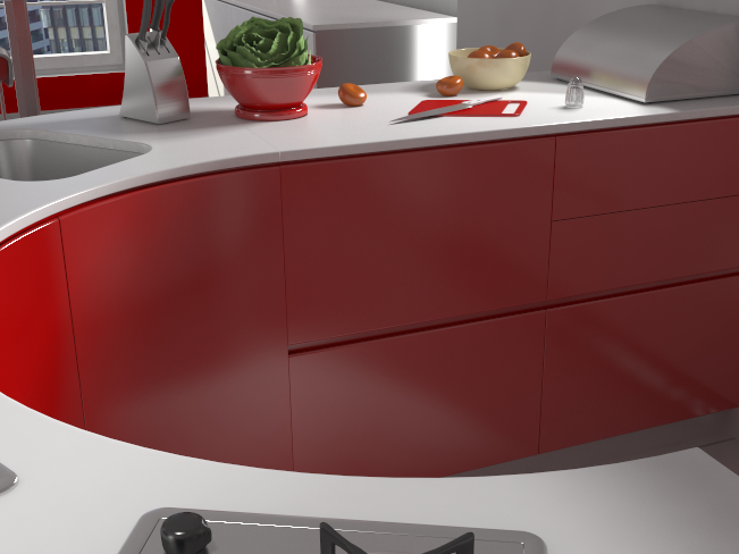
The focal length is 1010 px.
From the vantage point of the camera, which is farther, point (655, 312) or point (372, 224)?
point (655, 312)

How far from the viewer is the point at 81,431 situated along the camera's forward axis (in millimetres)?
886

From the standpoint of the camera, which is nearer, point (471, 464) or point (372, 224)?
point (372, 224)

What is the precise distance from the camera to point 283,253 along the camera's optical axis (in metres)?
1.95

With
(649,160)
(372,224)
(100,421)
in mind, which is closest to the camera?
(100,421)

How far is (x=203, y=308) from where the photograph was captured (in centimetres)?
189

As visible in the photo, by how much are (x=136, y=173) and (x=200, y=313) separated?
0.30 metres

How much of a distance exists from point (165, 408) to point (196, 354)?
0.38ft

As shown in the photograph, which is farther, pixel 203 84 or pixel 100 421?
pixel 203 84

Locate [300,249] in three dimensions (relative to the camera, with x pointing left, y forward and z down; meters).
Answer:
(0.13, 1.96, -0.05)

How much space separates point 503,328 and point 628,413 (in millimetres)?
456

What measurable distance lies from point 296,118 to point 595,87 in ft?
2.51

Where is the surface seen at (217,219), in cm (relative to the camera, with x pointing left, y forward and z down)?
(28, 186, -11)

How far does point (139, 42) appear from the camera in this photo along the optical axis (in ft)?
6.86

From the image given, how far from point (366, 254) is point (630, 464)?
1.23 metres

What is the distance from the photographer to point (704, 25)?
2.31m

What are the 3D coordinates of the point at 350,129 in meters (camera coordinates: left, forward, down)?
(0.04, 2.05, -0.30)

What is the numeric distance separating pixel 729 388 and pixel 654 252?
0.49m

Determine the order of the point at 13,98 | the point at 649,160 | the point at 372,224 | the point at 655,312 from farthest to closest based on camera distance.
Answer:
the point at 13,98 > the point at 655,312 > the point at 649,160 > the point at 372,224

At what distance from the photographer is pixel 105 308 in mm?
1720

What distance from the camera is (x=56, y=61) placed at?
643cm

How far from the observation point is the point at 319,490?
79 centimetres

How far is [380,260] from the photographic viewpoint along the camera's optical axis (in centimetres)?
203
